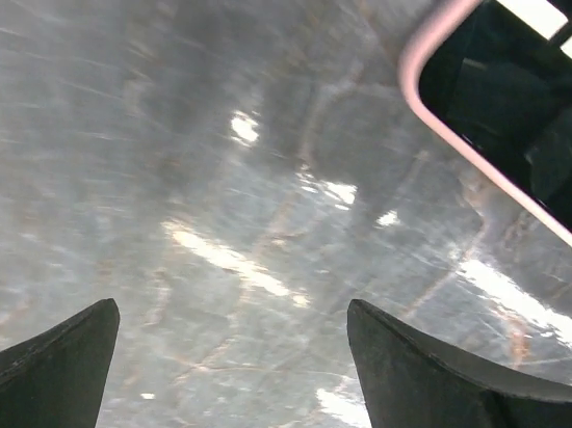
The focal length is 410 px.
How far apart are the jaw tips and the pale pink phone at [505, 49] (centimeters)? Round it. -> about 11 centimeters
